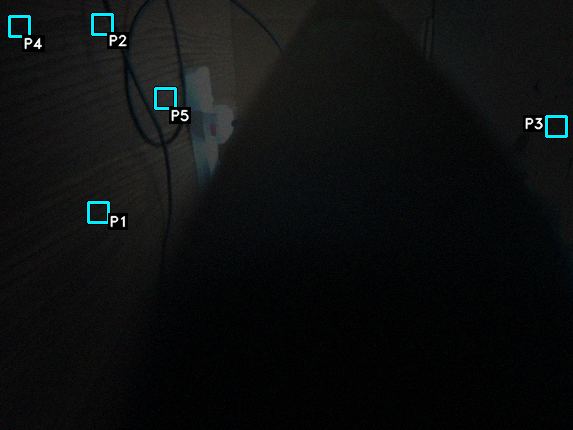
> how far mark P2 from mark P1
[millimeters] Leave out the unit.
169
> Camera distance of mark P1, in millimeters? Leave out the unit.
356
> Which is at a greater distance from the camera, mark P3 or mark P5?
mark P3
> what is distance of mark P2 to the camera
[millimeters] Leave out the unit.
360
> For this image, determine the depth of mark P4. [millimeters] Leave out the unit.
265
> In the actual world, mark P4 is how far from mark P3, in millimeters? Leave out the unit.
1041
